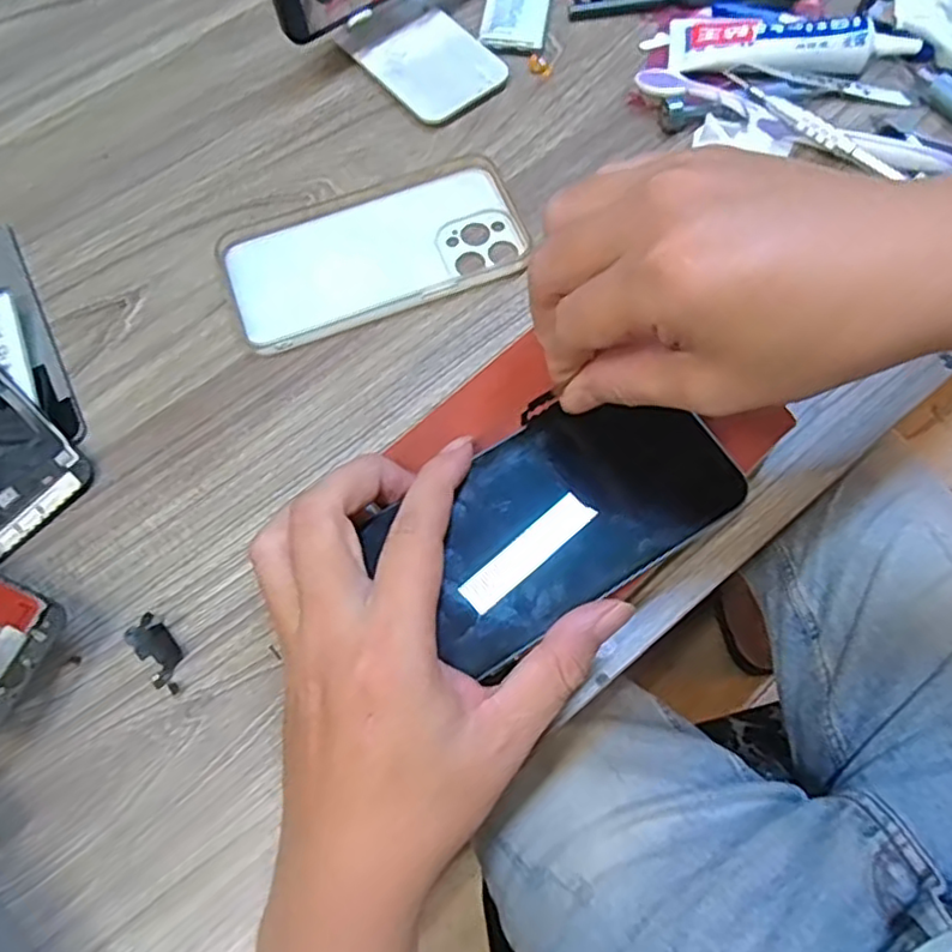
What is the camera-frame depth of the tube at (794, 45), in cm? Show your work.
Opposite edges: (669, 45), (921, 45)
Actual span parallel to the image plane ≈ 14.9 cm
Span in pixels = 921 - 669 = 252 px
Focal length ≈ 740 px
Distance from the camera = focal length * actual span / span in pixels = 740 * 14.9 / 252 = 43.8 cm
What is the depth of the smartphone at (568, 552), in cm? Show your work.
Opposite edges: (439, 654), (723, 448)
Actual span parallel to the image plane ≈ 14.3 cm
Span in pixels = sqrt((723 - 439)^2 + (654 - 448)^2) = 351 px
Distance from the camera = focal length * actual span / span in pixels = 740 * 14.3 / 351 = 30.1 cm
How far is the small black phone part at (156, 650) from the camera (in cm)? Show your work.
Opposite edges: (135, 623), (179, 692)
Actual span parallel to the image plane ≈ 3.6 cm
Span in pixels = sqrt((179 - 135)^2 + (692 - 623)^2) = 82 px
Distance from the camera = focal length * actual span / span in pixels = 740 * 3.6 / 82 = 32.5 cm
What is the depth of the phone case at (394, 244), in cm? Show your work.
Opposite edges: (232, 302), (514, 208)
Actual span parallel to the image plane ≈ 16.2 cm
Span in pixels = sqrt((514 - 232)^2 + (302 - 208)^2) = 297 px
Distance from the camera = focal length * actual span / span in pixels = 740 * 16.2 / 297 = 40.4 cm
